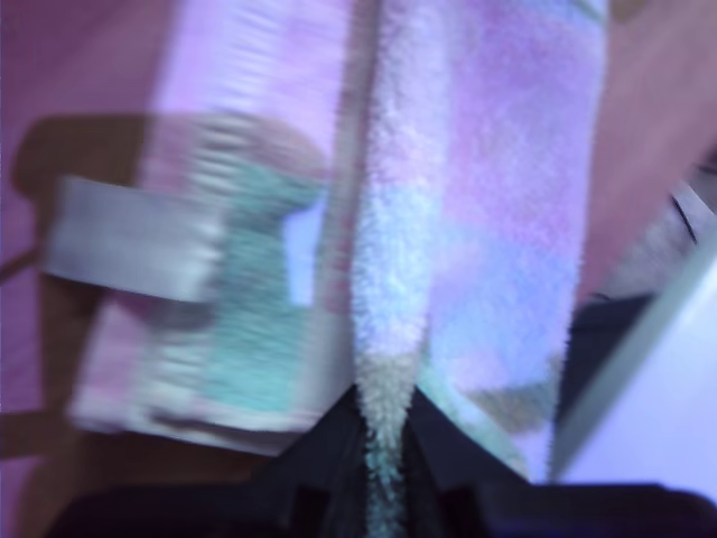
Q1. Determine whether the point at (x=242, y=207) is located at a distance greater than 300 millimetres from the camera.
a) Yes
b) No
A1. b

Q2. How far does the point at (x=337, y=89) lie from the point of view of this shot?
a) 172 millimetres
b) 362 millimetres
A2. a

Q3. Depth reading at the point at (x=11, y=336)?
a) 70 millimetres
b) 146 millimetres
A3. b

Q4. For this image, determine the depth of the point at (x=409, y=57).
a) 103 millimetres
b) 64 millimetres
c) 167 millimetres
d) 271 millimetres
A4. c

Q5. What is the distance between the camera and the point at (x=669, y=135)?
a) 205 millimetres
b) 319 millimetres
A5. a

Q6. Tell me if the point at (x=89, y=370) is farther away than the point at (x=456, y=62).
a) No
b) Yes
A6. a

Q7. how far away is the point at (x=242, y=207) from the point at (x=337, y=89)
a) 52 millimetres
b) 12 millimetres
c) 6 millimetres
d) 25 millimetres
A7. a

